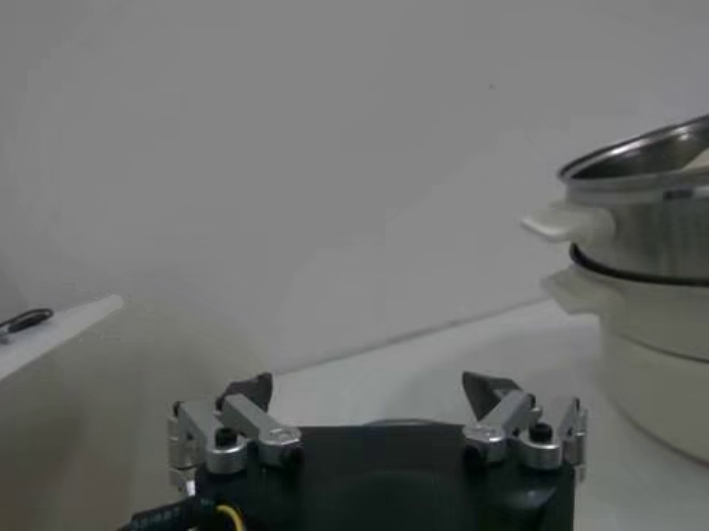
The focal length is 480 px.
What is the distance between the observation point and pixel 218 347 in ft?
2.486

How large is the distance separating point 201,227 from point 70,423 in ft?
1.413

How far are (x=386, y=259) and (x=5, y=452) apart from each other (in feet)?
2.497

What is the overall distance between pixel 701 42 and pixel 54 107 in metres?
0.899

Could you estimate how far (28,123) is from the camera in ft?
2.260

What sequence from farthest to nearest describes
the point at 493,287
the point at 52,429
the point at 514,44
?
the point at 52,429 > the point at 493,287 > the point at 514,44

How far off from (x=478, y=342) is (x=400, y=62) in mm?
396

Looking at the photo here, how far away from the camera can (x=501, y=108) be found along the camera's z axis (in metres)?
0.666

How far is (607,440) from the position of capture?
0.392 metres

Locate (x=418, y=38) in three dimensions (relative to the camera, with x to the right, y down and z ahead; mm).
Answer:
(86, -307, 649)

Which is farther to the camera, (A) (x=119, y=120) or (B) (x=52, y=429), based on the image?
(B) (x=52, y=429)

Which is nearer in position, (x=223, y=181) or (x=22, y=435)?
(x=223, y=181)

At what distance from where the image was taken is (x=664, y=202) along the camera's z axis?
29.3 cm

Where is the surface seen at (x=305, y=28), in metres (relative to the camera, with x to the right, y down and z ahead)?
(-0.067, -0.323, 0.650)

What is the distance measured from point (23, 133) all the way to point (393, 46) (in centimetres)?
55.6

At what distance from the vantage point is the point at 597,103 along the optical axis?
661mm

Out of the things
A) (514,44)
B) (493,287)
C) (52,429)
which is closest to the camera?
(514,44)

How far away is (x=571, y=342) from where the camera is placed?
0.573 metres

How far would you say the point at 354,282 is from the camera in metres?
0.727

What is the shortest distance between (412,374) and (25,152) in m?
0.654

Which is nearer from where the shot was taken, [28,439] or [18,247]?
[18,247]

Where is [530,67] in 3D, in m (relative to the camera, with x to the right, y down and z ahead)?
(0.238, -0.268, 0.654)

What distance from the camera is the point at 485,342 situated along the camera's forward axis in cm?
64.2
